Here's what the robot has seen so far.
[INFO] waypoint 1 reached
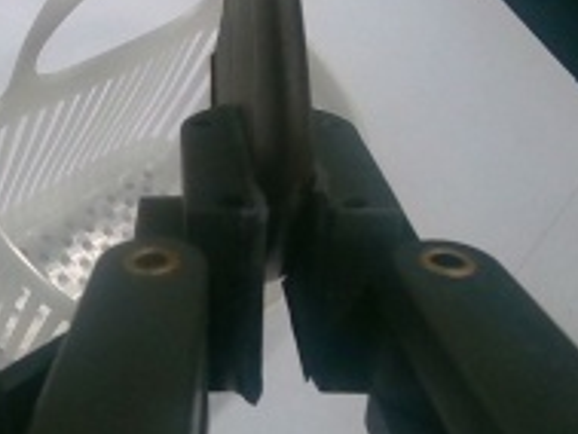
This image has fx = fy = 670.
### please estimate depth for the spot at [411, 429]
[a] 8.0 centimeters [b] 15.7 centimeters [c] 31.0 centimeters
[a]

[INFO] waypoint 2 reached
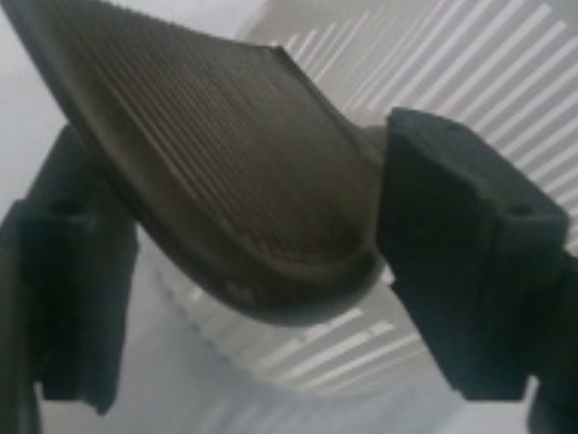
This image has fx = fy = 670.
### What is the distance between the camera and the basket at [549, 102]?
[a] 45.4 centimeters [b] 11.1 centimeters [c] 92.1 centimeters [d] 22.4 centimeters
[d]

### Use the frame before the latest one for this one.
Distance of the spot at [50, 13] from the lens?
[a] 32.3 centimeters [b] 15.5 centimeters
[b]

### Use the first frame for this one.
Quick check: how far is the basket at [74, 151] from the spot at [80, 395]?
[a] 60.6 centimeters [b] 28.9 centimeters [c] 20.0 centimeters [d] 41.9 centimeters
[c]

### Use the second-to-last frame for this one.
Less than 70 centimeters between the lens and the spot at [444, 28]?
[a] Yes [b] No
[a]

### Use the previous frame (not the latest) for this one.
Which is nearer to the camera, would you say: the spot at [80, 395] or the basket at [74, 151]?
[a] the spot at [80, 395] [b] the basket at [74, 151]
[a]

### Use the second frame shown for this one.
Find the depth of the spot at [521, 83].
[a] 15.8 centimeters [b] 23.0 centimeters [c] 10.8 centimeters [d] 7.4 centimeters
[b]

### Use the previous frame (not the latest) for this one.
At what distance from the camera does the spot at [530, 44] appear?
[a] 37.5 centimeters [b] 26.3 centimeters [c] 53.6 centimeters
[c]

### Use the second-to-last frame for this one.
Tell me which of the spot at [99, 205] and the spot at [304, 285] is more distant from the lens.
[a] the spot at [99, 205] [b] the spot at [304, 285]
[a]

